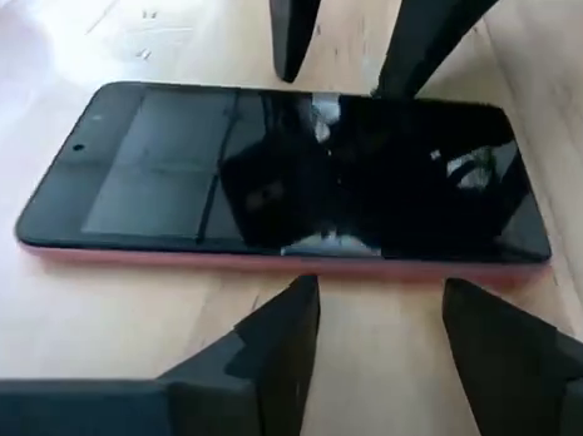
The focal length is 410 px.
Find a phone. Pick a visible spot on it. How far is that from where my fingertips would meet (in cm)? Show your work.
Where the fingertips would meet: at (382, 295), depth ≈ 11.0 cm
Phone: at (253, 178), depth ≈ 12.2 cm
Ahead = object depth - fingertip depth = 12.2 - 11.0 = 1.2 cm
Right of the fingertips ≈ -3.7 cm
Down from the fingertips ≈ -3.3 cm
Straight-line distance = √(ahead² + right² + down²) = √(1.2² + (-3.7)² + (-3.3)²) = 5.1 cm
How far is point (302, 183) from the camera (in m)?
0.12
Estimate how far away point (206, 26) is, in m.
0.18
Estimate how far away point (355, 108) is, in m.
0.14
